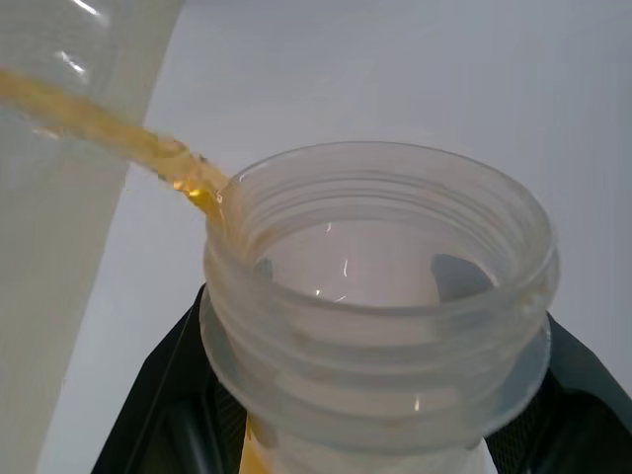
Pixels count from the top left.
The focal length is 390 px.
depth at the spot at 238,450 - 7 cm
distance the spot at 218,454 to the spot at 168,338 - 2 cm
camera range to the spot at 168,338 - 7 cm
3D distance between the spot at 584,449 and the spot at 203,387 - 6 cm
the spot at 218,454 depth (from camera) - 7 cm
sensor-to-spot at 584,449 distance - 6 cm
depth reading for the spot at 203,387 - 6 cm
